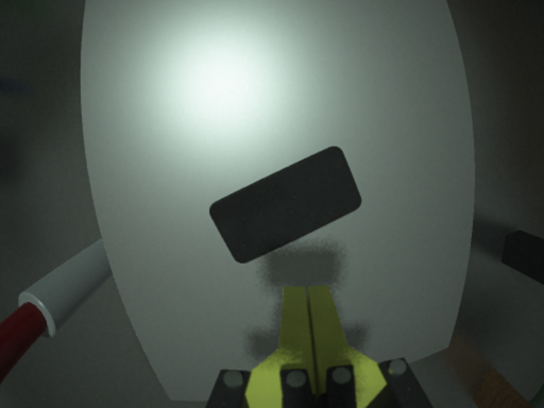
### In terms of distance from the camera, does the spot at pixel (420, 338) exceed the spot at pixel (336, 73)? (Y/N)
Y

### Estimate depth: the phone at (286, 205). Give it in centimetres. Roughly is fine. Write numbers in words.
twenty-eight centimetres

### Check if the spot at pixel (343, 321) is closer to camera than the spot at pixel (69, 350). (Y/N)
Y

### The spot at pixel (129, 243) — depth in centimetres? Roughly is fine. Write numbers in words.
twenty-eight centimetres

